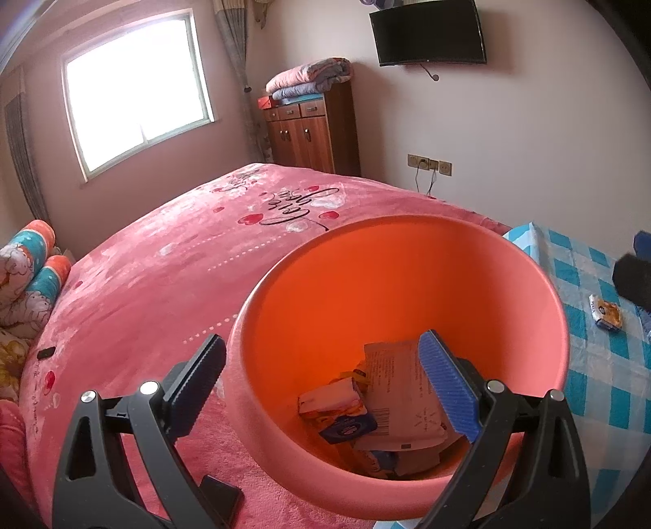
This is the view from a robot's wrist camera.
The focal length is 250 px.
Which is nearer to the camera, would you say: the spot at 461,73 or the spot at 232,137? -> the spot at 461,73
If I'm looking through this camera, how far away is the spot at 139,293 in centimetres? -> 57.2 centimeters
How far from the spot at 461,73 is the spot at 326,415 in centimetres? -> 163.9 centimeters
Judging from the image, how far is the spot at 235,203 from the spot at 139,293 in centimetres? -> 52.4 centimeters
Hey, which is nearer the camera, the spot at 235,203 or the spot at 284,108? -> the spot at 235,203
